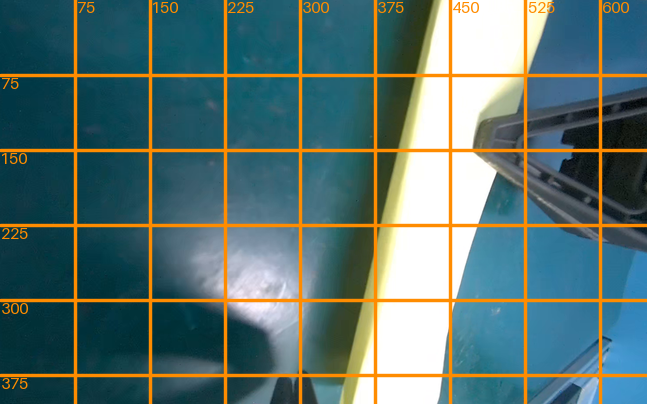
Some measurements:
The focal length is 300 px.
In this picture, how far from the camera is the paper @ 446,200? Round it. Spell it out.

fourteen centimetres

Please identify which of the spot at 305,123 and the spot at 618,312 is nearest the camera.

the spot at 305,123

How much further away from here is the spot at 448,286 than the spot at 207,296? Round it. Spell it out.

eight centimetres

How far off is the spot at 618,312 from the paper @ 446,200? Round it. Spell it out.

fifty-five centimetres

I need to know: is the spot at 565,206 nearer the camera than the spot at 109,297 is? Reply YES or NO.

NO

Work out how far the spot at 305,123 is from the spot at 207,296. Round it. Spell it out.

six centimetres

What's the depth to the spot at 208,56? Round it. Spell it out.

seven centimetres

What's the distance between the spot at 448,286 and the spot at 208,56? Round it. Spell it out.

fourteen centimetres

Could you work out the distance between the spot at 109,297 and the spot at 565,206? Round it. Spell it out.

seventeen centimetres

